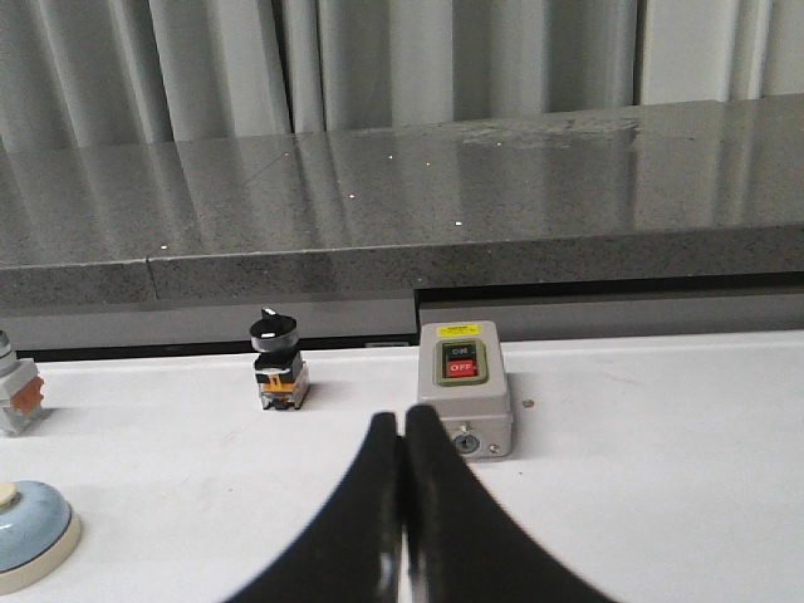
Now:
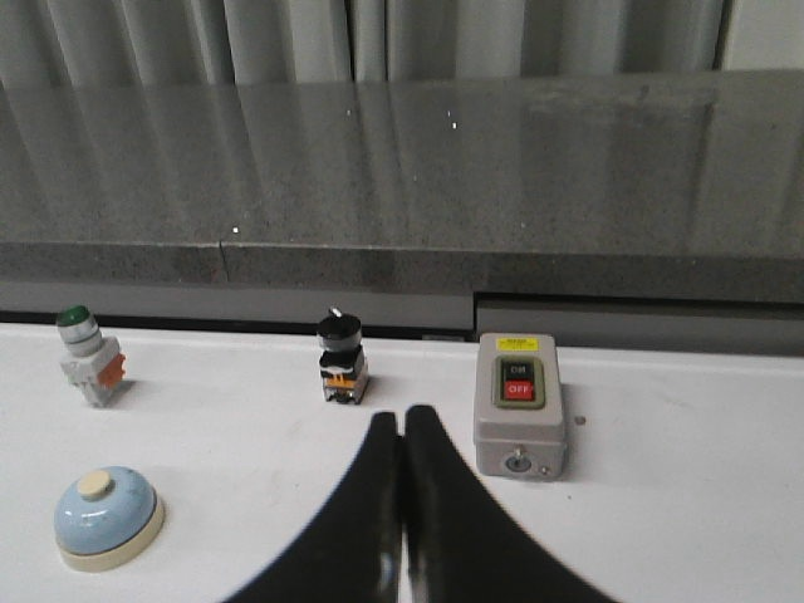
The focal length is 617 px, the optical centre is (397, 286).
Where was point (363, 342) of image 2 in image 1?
[302, 351]
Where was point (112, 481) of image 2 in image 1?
[19, 493]
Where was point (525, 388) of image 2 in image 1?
[467, 366]
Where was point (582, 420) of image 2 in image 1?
[530, 403]
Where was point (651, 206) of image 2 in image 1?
[581, 201]
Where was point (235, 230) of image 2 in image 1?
[164, 247]
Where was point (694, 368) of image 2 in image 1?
[638, 351]
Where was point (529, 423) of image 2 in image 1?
[473, 397]
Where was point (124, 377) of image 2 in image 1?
[43, 404]
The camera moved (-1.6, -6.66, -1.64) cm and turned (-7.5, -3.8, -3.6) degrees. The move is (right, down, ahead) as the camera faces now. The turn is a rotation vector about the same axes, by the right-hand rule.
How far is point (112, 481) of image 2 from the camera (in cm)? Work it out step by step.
In image 1: (19, 493)
Lens distortion: small
Corrected for the turn = (19, 493) rotated by (7.5, 3.8, 3.6) degrees = (75, 380)
Shift in y = 380 - 481 = -101 px
Pixels from centre = 380 - 286 = 94 px
Depth = (focal length · move down - pixels from centre · move ahead) / shift = (617 · (-6.66) - 94 · (-1.64)) / (-101) = (-4109.22 - (-154.16)) / (-101) = -3955.06 / (-101) = 39.2 cm
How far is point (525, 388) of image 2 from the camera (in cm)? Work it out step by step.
In image 1: (467, 366)
Lens distortion: small
Corrected for the turn = (467, 366) rotated by (7.5, 3.8, 3.6) degrees = (505, 291)
Shift in y = 291 - 388 = -97 px
Pixels from centre = 291 - 286 = 5 px
Depth = (focal length · move down - pixels from centre · move ahead) / shift = (617 · (-6.66) - 5 · (-1.64)) / (-97) = (-4109.22 - (-8.2)) / (-97) = -4101.02 / (-97) = 42.3 cm
